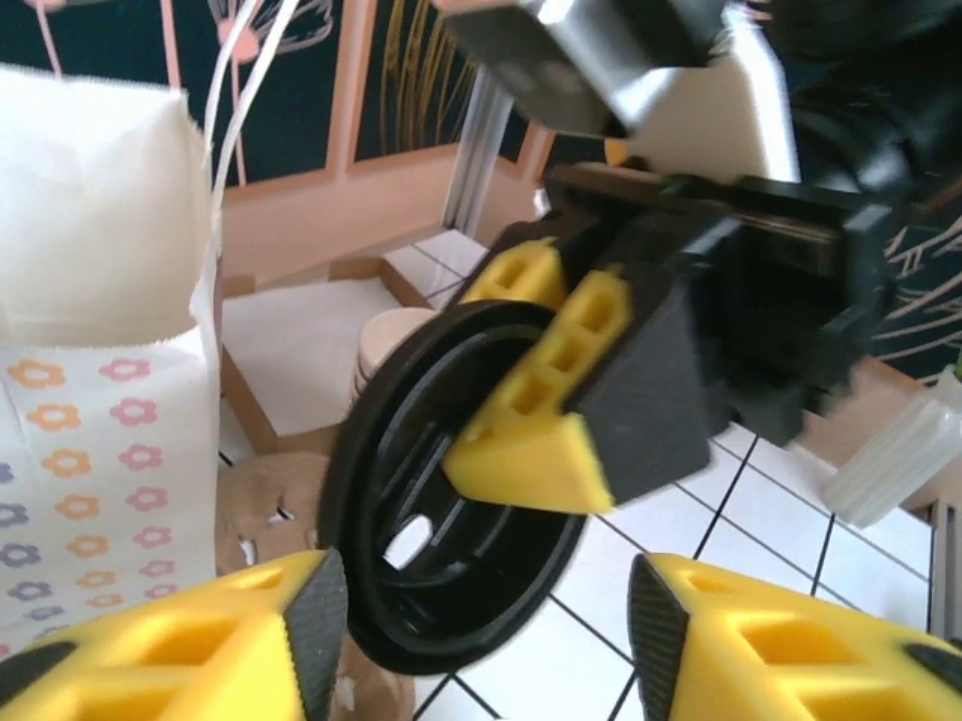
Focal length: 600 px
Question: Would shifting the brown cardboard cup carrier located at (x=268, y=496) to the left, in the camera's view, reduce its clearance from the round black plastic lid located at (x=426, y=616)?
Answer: no

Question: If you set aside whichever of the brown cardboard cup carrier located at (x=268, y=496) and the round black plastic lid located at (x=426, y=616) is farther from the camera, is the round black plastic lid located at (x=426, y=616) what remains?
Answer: yes

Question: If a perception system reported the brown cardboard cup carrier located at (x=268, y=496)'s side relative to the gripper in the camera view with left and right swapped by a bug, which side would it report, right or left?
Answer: right

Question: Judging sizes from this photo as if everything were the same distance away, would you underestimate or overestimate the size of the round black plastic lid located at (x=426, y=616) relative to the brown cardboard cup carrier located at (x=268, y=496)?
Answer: overestimate

